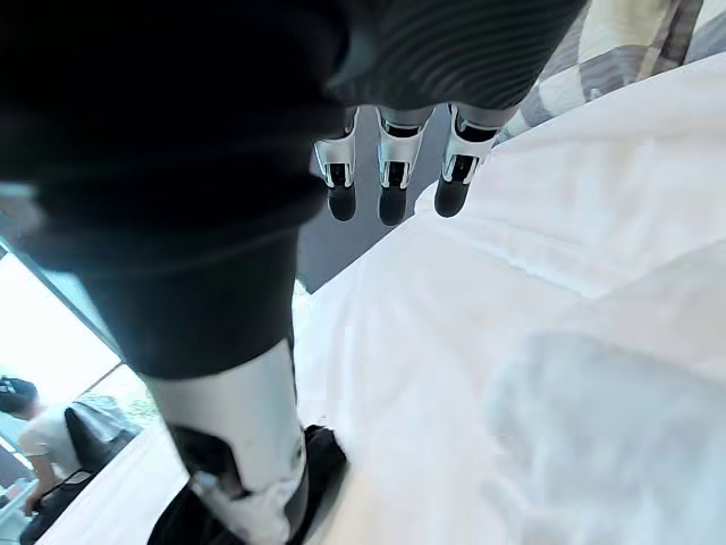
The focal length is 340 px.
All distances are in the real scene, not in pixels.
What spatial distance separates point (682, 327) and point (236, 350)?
0.24 meters

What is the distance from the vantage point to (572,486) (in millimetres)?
165

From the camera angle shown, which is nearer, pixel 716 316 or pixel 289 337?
pixel 289 337

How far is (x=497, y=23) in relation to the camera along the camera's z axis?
0.193 ft

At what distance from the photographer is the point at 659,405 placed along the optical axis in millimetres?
166

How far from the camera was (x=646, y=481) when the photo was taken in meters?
0.15

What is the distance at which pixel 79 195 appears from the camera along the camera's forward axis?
4.4 centimetres

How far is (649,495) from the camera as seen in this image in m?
0.14

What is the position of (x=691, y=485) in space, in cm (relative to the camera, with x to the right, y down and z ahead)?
(13.9, 8.2, 13.7)

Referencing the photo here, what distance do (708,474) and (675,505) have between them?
0.02 meters

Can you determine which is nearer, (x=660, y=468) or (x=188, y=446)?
(x=188, y=446)

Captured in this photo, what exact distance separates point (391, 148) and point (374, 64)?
0.09m

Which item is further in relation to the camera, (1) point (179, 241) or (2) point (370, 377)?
(2) point (370, 377)

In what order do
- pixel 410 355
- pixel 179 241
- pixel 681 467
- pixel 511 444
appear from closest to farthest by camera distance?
pixel 179 241, pixel 681 467, pixel 511 444, pixel 410 355

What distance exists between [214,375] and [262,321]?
0.54 inches

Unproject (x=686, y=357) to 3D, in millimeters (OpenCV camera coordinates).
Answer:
(172, 37, 175)

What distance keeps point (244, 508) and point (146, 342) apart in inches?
1.85

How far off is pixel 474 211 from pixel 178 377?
48.2 centimetres

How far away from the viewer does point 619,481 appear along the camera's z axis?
0.504ft

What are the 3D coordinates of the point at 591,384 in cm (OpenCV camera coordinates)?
(13.6, 5.6, 19.6)

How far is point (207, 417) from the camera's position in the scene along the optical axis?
69 mm

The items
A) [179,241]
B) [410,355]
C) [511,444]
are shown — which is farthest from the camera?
[410,355]

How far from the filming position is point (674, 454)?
0.15 meters
